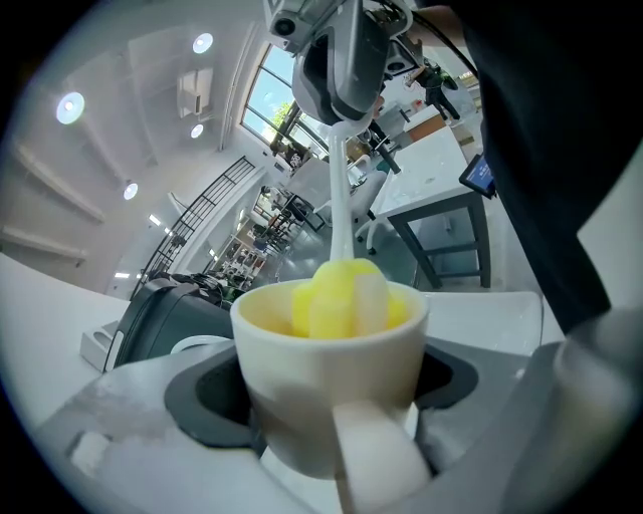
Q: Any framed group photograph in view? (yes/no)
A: no
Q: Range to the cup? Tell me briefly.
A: Approximately 0.04 metres.
